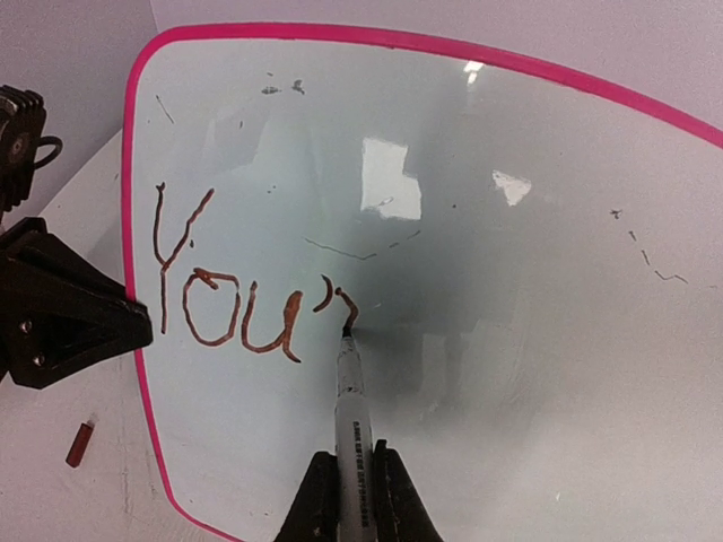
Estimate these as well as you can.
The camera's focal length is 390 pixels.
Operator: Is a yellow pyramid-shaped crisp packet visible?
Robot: Nope
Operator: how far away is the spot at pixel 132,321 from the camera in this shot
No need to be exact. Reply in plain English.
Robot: The distance between the lens and the spot at pixel 132,321 is 16 centimeters.
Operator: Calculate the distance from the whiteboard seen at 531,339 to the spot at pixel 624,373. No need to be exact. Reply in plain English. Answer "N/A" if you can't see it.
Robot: The actual distance between the whiteboard seen at 531,339 and the spot at pixel 624,373 is close to 4 centimeters.
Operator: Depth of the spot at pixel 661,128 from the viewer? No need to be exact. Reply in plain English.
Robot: From the viewpoint of this photo, the spot at pixel 661,128 is 9 centimeters away.
